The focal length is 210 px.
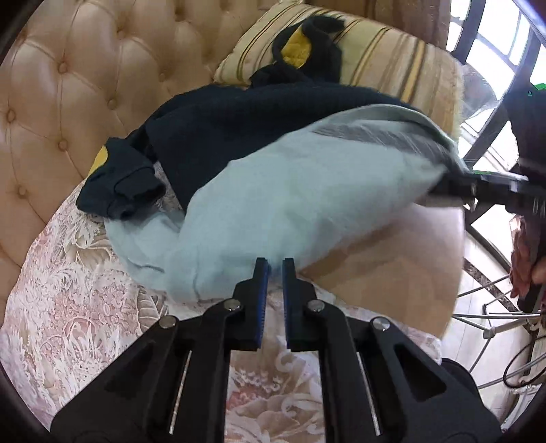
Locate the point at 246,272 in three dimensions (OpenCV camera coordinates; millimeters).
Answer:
(-19, 38, 134)

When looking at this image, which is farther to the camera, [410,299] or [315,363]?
[410,299]

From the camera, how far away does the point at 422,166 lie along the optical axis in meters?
0.13

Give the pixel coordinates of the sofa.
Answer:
(51, 112)

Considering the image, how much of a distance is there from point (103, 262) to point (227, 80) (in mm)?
448

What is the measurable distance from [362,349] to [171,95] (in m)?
0.55

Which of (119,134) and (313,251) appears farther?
(119,134)

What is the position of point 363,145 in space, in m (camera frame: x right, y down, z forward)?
(0.068, -0.053, 0.144)

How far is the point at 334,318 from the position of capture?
7.0 cm

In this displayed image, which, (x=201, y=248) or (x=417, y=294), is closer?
(x=201, y=248)

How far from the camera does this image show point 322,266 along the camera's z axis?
206 millimetres

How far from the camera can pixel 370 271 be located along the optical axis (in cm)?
20.6

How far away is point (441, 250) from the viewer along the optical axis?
0.23 m

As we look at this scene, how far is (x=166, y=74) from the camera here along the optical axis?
34.4 cm

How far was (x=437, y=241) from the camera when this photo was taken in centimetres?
23.8

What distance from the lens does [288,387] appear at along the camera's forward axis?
0.449ft

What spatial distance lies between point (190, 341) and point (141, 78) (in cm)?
47.6

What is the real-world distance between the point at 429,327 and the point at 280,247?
22.2 cm
